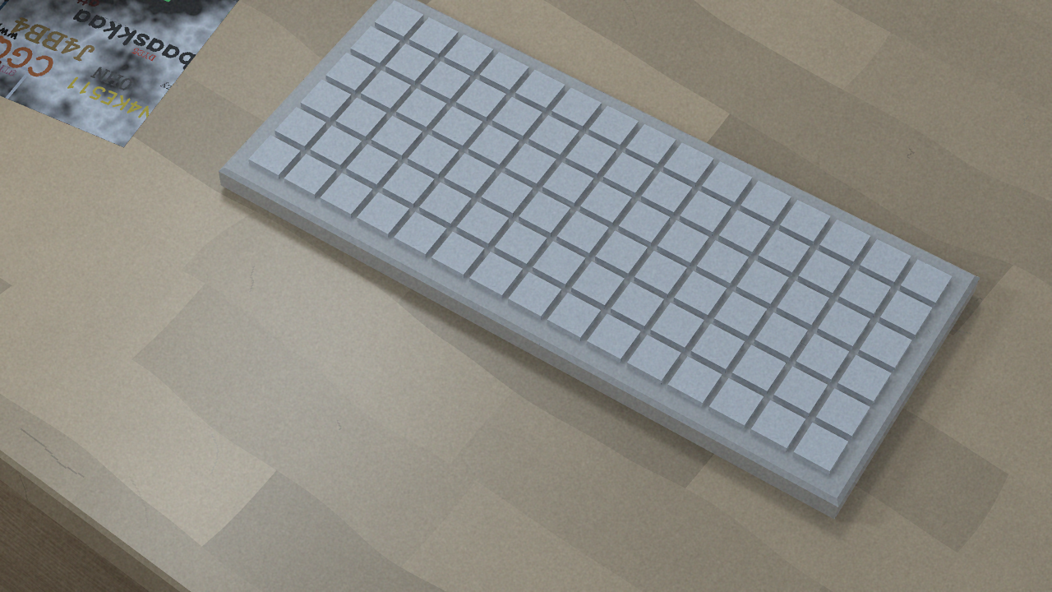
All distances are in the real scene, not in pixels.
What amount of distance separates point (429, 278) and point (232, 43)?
17.0 centimetres

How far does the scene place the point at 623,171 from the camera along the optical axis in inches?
33.51

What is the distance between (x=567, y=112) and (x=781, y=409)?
173mm

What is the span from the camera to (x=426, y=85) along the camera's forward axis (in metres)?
0.876

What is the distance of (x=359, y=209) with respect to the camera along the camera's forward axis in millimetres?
840

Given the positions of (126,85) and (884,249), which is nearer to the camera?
(884,249)

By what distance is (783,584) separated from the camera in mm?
760

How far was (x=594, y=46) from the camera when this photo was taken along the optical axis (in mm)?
914

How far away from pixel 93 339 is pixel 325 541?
13.7cm

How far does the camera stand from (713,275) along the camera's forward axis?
2.696ft

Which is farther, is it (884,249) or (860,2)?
(860,2)

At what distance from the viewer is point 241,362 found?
0.812 metres

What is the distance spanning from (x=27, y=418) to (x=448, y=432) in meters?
0.170

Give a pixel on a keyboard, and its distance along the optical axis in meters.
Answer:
[608,245], 0.829 meters

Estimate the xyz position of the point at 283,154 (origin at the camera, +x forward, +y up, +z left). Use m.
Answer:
(0.853, 0.061, 0.105)

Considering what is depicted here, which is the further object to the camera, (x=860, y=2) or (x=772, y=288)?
(x=860, y=2)

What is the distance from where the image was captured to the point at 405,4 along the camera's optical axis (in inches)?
35.72

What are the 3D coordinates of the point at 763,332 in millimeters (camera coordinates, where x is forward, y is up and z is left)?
(805, -15, -97)
